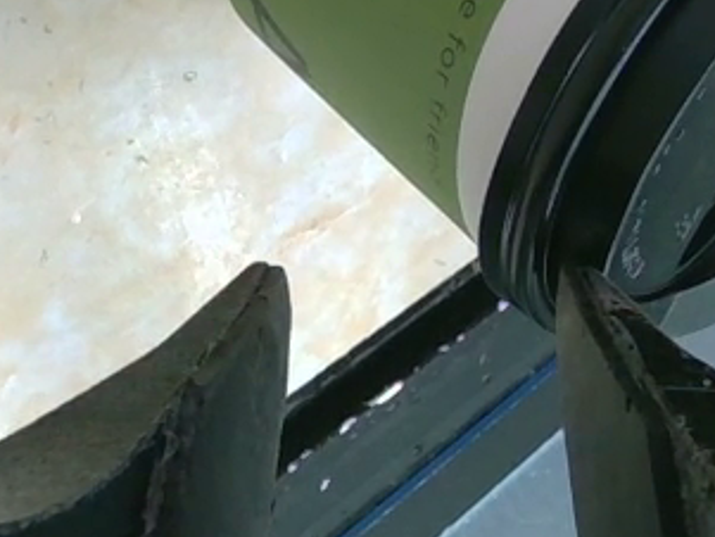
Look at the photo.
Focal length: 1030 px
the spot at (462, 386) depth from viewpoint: 412 mm
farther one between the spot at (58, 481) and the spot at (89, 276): the spot at (89, 276)
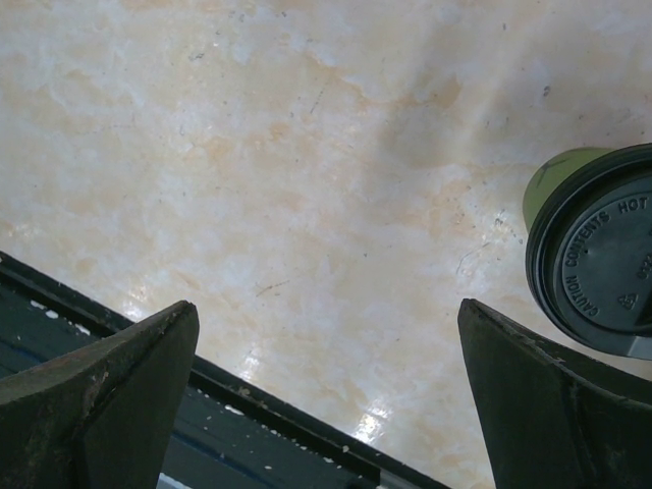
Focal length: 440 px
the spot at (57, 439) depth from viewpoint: 74 mm
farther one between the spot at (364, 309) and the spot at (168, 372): the spot at (364, 309)
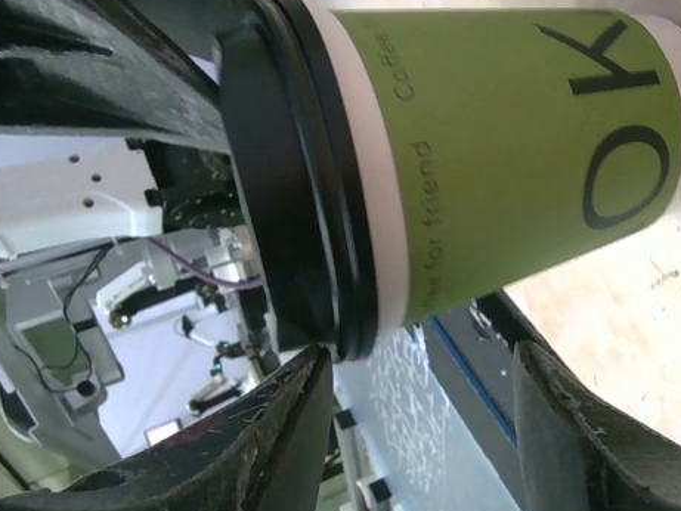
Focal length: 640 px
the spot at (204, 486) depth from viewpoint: 73 mm
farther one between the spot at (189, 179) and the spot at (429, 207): the spot at (189, 179)
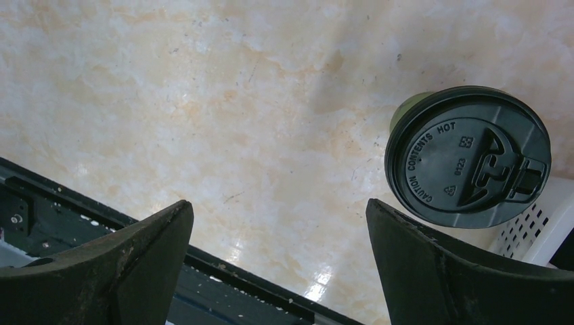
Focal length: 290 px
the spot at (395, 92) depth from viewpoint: 274 mm
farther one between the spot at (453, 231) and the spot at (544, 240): the spot at (453, 231)
